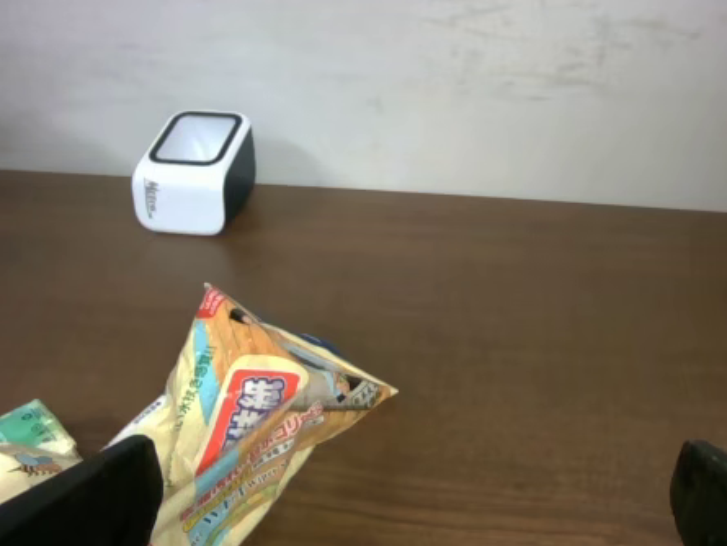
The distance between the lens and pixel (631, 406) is 32.2cm.
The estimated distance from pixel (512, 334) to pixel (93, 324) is 31.0cm.
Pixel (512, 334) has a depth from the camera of 38.8cm.
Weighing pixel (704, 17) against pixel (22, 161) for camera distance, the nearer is pixel (704, 17).
